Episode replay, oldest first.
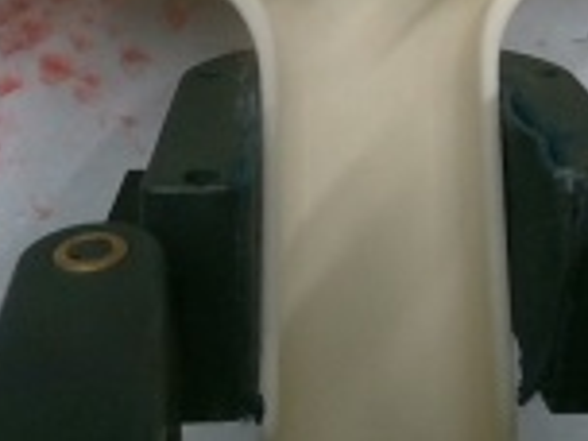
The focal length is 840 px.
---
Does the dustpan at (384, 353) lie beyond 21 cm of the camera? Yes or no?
no
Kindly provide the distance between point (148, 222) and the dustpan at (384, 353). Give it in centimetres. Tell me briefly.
Looks like 3.8 cm.
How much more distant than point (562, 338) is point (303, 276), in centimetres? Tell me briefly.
Estimated 2.2 cm.
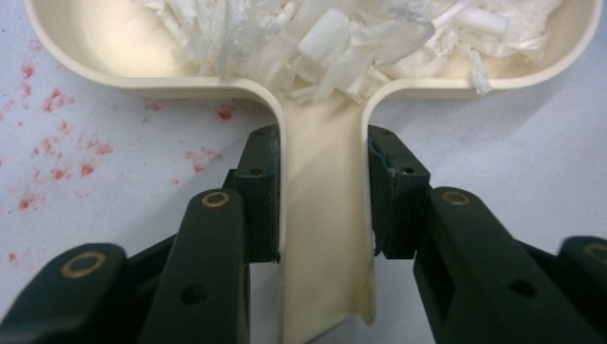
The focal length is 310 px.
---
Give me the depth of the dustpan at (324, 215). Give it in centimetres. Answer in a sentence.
The camera is 9.5 cm from the dustpan at (324, 215).
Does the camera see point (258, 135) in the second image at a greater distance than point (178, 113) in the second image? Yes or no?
no
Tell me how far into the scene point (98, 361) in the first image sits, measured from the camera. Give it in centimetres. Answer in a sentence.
It's roughly 5.2 cm from the lens.
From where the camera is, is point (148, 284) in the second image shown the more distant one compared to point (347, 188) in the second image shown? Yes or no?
no
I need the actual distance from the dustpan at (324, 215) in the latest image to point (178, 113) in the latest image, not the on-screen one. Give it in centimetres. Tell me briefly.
About 6.3 cm.
